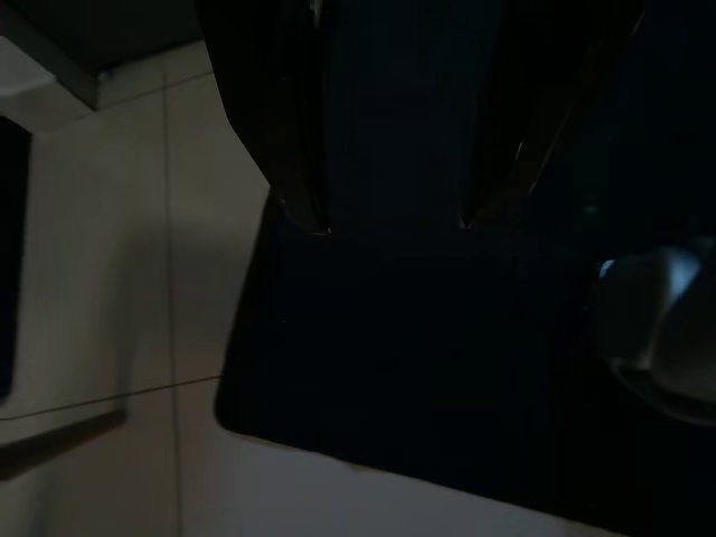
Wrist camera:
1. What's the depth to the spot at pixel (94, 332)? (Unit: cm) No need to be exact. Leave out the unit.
78
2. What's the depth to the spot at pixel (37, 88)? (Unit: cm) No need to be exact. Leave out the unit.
87
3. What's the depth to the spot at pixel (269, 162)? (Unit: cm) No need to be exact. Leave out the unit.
8
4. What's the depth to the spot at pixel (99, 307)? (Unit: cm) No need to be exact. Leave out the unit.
80
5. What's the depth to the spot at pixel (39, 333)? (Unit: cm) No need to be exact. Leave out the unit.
80
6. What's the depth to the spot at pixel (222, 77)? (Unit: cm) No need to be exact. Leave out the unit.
7
